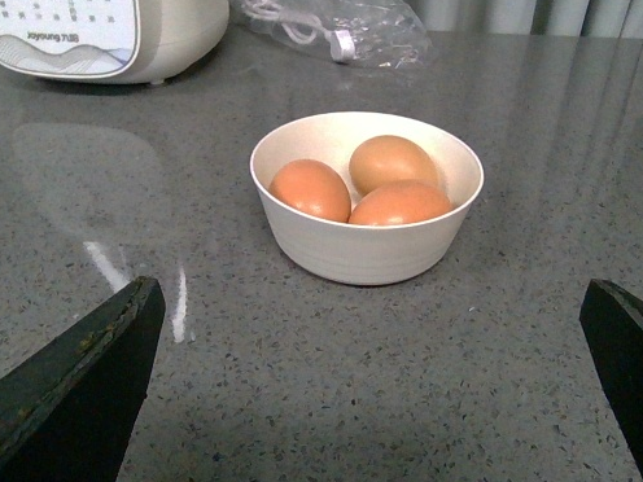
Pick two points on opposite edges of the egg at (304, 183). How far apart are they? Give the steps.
True size ≈ 4.3 cm
Endpoints: (277, 171), (350, 204)
Size in the image = √((350 − 277)² + (204 − 171)²) = 80 px
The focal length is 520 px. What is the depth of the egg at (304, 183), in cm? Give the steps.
Distance = focal length × true size / size in the image = 520 × 4.3 / 80 = 27.9 cm
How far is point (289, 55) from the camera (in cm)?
56.1
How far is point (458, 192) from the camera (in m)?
0.273
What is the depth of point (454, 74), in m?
0.523
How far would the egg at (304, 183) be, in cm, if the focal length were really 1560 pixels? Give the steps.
Distance = focal length × true size / size in the image = 1560 × 4.3 / 80 = 83.8 cm
